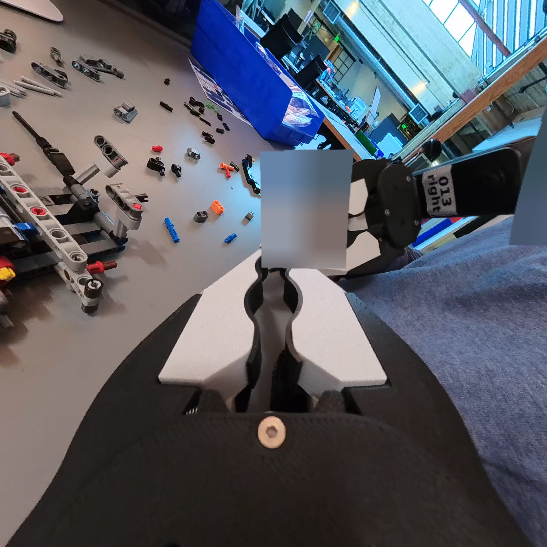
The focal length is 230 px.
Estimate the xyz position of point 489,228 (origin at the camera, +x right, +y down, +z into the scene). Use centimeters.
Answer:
(23.3, -4.9, 24.8)

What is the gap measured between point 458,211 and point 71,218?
27.4cm

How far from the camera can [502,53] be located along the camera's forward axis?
3.95 m

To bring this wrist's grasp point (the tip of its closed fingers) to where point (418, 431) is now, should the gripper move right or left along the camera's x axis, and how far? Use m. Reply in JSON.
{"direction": "right", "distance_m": 0.033}

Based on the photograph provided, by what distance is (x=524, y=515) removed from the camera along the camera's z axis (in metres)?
0.10

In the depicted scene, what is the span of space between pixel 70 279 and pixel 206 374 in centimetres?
10.5

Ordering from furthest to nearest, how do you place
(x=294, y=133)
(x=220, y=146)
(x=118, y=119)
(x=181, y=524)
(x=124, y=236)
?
1. (x=294, y=133)
2. (x=220, y=146)
3. (x=118, y=119)
4. (x=124, y=236)
5. (x=181, y=524)

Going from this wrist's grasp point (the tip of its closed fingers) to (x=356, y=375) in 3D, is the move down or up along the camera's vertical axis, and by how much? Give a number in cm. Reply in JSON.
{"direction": "down", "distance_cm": 4.4}

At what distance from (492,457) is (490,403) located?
0.03 m

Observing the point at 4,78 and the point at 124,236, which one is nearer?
the point at 124,236

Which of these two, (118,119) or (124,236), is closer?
(124,236)

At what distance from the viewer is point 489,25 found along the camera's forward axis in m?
3.94

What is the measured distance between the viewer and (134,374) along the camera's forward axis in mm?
65

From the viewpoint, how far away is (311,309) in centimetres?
8.7

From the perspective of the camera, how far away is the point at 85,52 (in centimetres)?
26.5

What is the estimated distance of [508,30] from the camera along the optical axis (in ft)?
12.12

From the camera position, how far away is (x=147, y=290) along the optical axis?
15.8cm

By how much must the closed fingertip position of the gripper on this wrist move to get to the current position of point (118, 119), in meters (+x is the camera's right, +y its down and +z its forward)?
(-0.160, -0.143, 0.086)

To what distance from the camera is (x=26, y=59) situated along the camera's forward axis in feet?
0.67

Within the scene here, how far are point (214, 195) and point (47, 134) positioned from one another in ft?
0.47

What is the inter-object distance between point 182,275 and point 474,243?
286 mm

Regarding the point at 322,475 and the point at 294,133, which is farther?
the point at 294,133

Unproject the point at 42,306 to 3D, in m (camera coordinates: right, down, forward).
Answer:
(-0.120, 0.017, 0.119)

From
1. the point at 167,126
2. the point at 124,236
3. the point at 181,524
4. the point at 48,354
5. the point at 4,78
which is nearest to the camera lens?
the point at 181,524

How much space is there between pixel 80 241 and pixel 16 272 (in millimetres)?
35

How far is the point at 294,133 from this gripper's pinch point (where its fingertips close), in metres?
0.50

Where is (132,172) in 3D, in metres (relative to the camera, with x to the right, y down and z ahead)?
(-0.129, -0.092, 0.209)
